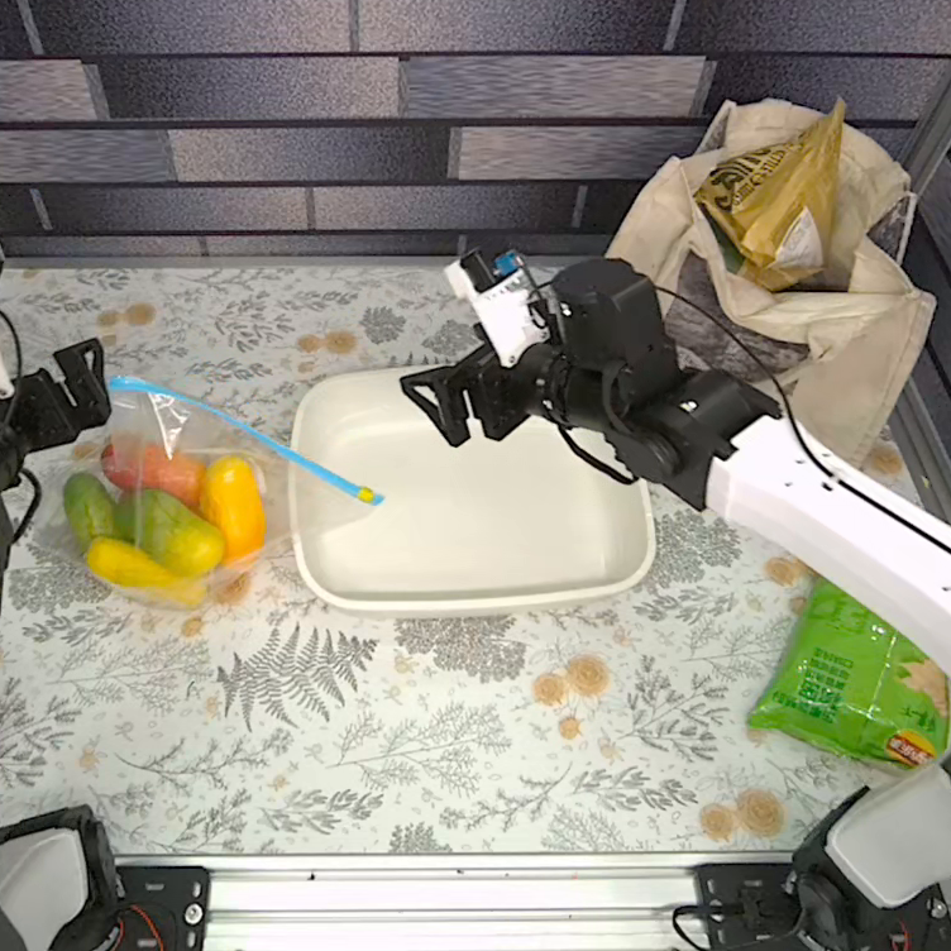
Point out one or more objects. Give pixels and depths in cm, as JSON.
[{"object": "gold foil snack packet", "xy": [765, 205], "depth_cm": 94.8}]
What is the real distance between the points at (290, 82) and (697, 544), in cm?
68.8
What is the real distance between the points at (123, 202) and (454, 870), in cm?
86.1
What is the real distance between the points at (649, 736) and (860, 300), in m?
0.47
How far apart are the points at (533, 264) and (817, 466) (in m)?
0.73
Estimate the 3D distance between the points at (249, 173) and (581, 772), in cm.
77.7
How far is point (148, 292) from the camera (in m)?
1.21
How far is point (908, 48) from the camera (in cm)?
103.8
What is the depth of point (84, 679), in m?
0.88
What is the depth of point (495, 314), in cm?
69.7
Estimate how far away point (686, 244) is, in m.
0.91
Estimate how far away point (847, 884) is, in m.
0.65
